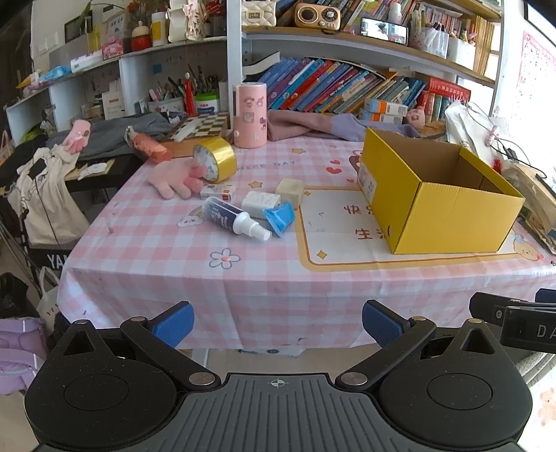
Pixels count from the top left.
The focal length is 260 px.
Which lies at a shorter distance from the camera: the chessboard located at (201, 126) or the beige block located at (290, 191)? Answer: the beige block
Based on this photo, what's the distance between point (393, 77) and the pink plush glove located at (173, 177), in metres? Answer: 0.795 m
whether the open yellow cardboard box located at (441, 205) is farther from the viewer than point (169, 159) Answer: no
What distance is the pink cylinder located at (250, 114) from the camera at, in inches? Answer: 22.0 in
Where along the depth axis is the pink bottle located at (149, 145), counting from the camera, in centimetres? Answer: 52.2 cm
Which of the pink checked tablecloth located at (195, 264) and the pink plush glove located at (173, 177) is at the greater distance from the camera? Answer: the pink plush glove
